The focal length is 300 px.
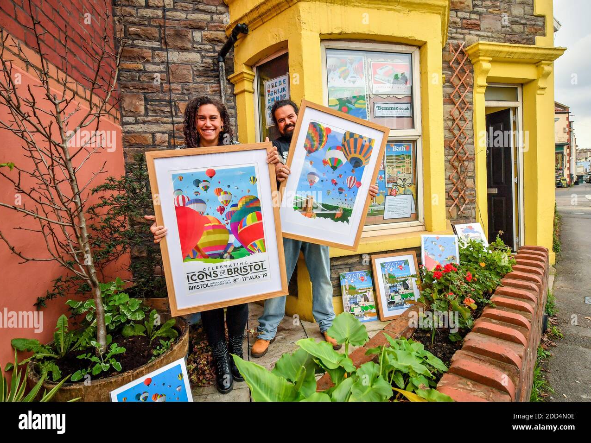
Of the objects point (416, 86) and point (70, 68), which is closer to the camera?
point (70, 68)

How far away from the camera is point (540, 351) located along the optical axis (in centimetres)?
277

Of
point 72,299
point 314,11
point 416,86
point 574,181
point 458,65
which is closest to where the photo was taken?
point 72,299

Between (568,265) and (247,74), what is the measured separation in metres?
6.15

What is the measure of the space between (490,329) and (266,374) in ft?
4.32

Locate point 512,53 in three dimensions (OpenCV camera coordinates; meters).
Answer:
(3.24, -2.51, 4.47)

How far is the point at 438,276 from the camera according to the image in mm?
2174

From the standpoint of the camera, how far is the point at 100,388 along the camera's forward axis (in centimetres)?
152

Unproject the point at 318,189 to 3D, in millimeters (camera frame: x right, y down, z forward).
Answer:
(177, -252, 2353)

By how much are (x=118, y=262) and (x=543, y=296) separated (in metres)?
4.10

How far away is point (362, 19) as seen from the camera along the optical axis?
315 cm

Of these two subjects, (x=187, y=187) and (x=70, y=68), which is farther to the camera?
(x=70, y=68)

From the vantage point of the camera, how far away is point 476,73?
174 inches

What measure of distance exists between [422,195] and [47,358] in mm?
3741

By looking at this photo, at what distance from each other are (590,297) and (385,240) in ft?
10.2

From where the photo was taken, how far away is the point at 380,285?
327cm

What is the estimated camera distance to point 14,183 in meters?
1.55

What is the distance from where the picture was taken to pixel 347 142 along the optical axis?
7.76 ft

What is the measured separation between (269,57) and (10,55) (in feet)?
7.91

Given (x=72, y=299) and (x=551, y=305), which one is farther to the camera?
(x=551, y=305)

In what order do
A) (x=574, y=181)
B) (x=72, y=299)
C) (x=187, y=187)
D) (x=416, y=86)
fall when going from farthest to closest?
1. (x=574, y=181)
2. (x=416, y=86)
3. (x=72, y=299)
4. (x=187, y=187)

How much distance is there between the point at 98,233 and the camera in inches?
97.0

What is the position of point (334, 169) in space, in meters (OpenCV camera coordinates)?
(0.31, -0.41, 2.37)
